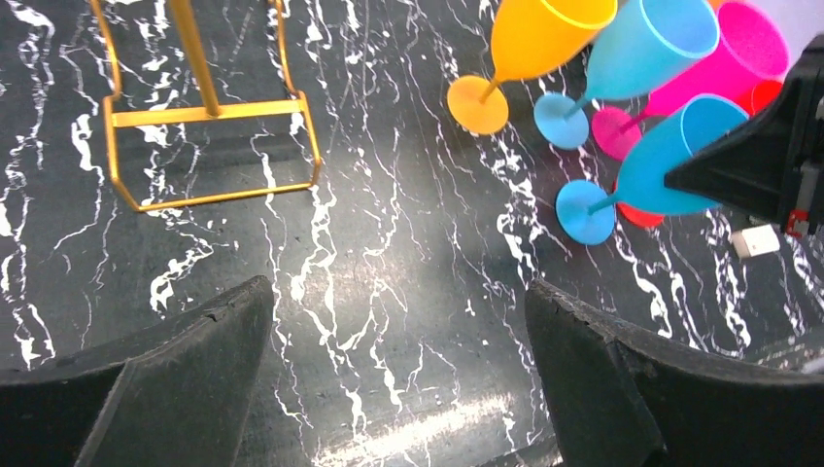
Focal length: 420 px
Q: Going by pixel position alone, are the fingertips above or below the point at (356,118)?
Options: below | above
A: below
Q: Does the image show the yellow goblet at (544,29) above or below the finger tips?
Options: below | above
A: above
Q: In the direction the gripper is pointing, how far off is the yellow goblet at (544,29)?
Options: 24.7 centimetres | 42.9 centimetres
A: 24.7 centimetres
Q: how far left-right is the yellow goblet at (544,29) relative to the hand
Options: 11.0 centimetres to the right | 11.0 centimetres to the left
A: 11.0 centimetres to the right
